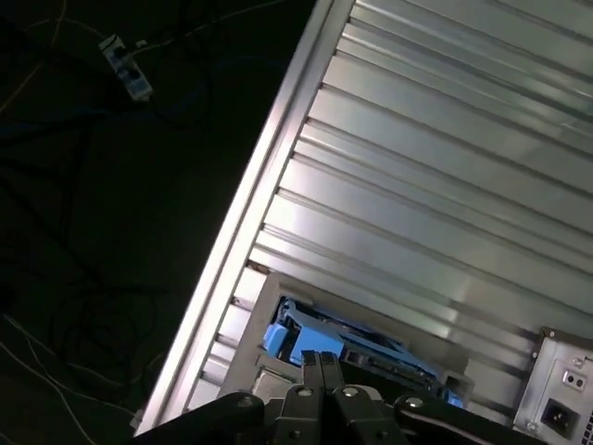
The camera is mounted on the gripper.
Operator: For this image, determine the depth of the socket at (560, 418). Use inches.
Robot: about 13 inches
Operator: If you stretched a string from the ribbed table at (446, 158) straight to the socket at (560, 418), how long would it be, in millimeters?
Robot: about 259 millimeters
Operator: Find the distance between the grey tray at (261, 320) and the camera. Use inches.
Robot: about 14 inches
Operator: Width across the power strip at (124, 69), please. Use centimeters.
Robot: about 8 centimeters
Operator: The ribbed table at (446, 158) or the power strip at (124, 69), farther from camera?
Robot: the power strip
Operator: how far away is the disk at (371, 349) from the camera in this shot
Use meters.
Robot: about 0.24 meters
